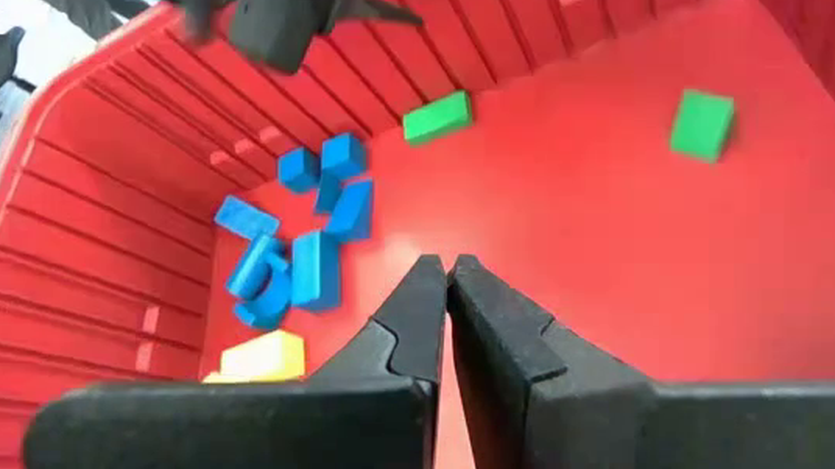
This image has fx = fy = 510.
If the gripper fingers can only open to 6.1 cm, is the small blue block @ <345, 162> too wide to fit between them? nope
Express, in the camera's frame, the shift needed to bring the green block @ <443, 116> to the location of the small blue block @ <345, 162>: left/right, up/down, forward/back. left 7.1 cm, down 3.2 cm, forward 1.6 cm
